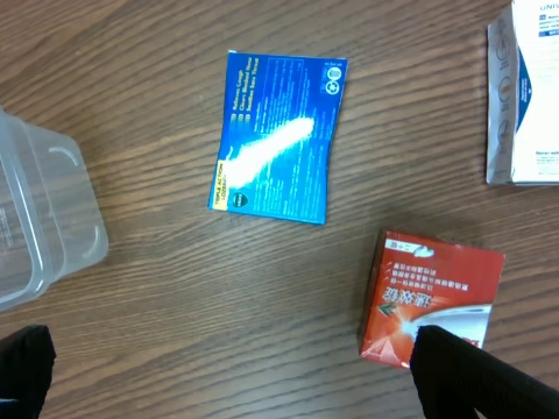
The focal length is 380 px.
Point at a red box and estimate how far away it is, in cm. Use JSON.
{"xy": [433, 277], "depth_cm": 23.6}
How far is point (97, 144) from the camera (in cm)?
32.0
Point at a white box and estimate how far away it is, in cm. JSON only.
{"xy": [545, 34], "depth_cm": 21.8}
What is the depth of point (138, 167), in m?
0.312
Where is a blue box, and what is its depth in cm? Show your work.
Position in the image: (283, 89)
Opposite edges: (266, 216), (288, 55)
Size in the image = √((288 - 266)² + (216 - 55)²) = 162 px
Physical size ≈ 11.0 cm
Depth = focal length · physical size / size in the image = 380 · 11.0 / 162 = 25.8 cm
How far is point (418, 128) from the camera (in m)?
0.265
